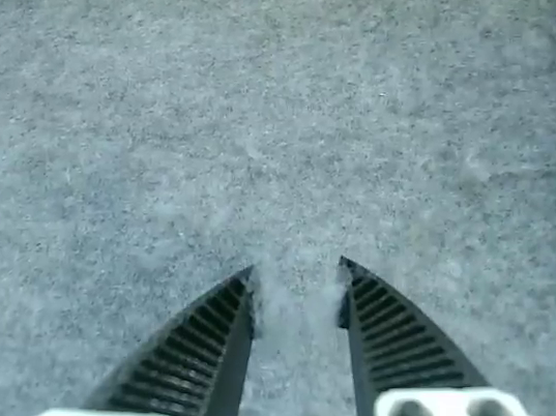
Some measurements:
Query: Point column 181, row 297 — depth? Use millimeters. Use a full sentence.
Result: The z-distance from the camera to point column 181, row 297 is 185 mm.
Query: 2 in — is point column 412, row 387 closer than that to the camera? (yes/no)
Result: no
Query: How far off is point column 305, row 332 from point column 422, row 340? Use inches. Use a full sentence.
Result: The real-world distance between point column 422, row 340 and point column 305, row 332 is approximately 3.1 in.
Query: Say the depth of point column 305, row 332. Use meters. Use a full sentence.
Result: Point column 305, row 332 lies at roughly 0.172 m from the camera.
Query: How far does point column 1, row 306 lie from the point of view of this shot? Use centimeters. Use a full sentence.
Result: Point column 1, row 306 is at a depth of 19.5 cm.
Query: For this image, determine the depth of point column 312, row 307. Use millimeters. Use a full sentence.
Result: Relative to the camera, point column 312, row 307 sits at a depth of 176 mm.
